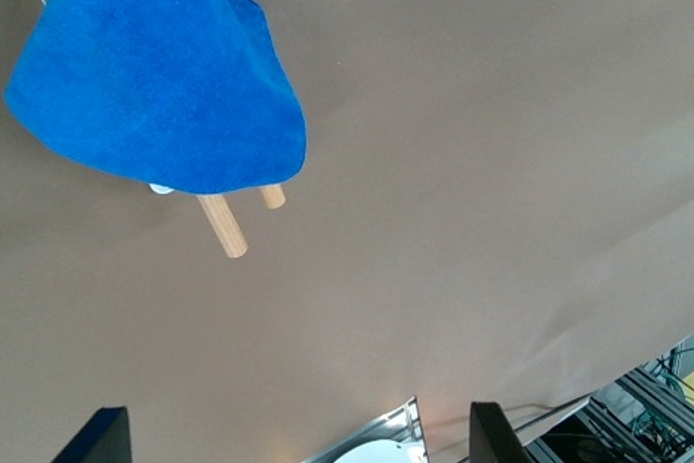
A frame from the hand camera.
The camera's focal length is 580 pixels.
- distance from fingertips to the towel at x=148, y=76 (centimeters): 19.0
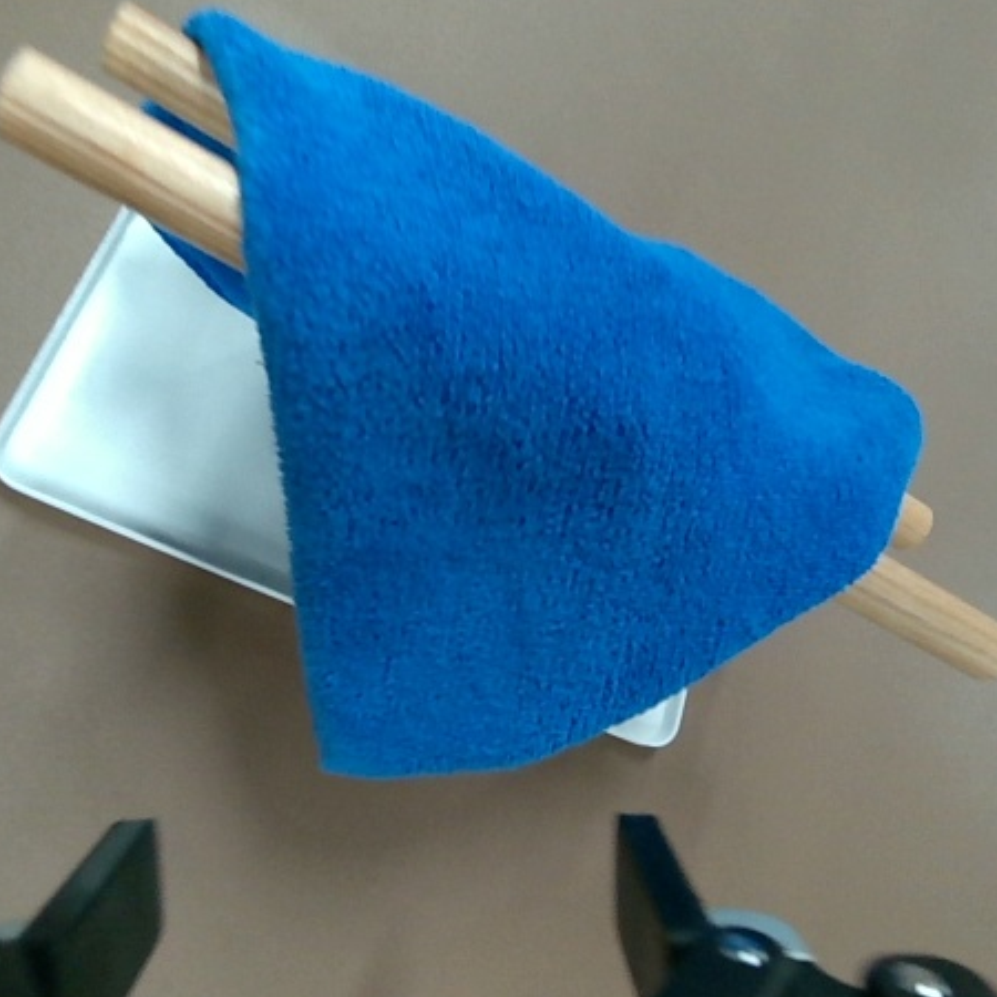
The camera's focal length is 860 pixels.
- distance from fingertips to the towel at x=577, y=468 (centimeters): 7.9
